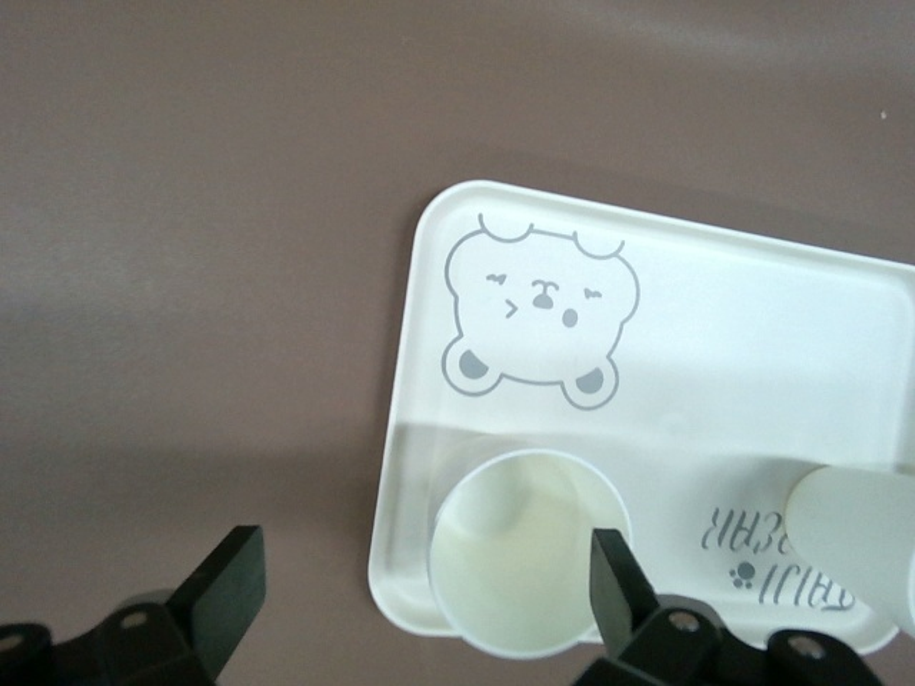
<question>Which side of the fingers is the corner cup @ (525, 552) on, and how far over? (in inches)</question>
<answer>right 1.6 in</answer>
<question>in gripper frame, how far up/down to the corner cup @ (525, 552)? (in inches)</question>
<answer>down 1.9 in</answer>
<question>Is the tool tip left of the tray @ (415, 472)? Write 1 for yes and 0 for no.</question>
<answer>0</answer>
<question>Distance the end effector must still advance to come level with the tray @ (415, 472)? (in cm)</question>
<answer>about 10.5 cm</answer>
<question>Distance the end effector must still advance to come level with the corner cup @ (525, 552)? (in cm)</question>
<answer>about 10.8 cm</answer>
